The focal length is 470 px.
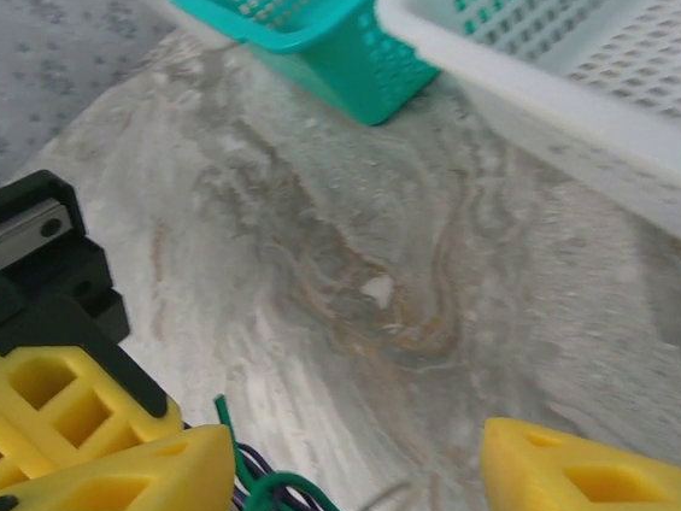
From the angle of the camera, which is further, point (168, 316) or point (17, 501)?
point (168, 316)

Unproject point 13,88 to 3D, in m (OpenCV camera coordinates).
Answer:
(-0.416, -0.213, 0.608)

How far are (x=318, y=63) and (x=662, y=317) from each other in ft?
0.73

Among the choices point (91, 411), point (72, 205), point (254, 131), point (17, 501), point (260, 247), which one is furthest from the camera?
point (254, 131)

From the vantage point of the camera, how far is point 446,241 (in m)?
0.27

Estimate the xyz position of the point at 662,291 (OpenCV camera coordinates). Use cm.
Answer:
(14.7, 1.6, 20.9)

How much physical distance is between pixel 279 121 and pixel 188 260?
14.4 centimetres

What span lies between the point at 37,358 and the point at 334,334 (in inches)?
7.12

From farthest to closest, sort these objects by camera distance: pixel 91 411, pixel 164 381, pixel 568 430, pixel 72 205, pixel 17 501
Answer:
pixel 164 381, pixel 568 430, pixel 72 205, pixel 91 411, pixel 17 501

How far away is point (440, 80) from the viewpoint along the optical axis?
1.146 ft

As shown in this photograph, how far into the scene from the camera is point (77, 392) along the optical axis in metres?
0.10

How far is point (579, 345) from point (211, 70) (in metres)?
0.46

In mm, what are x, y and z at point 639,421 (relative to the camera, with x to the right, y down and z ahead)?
(123, 68, 187)

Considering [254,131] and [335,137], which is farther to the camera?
[254,131]

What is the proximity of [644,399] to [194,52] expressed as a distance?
559 mm

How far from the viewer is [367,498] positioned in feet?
0.71

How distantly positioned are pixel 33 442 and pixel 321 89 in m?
0.30

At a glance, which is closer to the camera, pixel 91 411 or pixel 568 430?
pixel 91 411

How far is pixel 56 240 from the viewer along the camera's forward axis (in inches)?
5.50

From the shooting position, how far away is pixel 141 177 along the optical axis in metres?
0.46

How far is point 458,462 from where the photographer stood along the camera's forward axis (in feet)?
0.68

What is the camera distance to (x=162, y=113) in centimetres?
51.2

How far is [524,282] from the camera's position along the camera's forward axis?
23.9 centimetres
